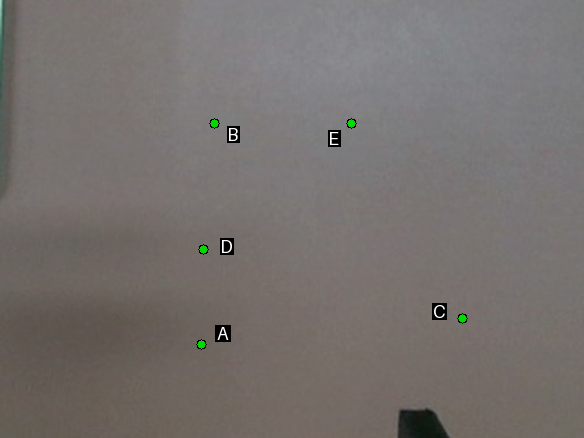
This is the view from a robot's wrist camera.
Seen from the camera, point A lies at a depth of 64.9 cm.
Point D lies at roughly 63.8 cm from the camera.
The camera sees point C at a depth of 66.6 cm.
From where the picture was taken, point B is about 62.4 cm away.
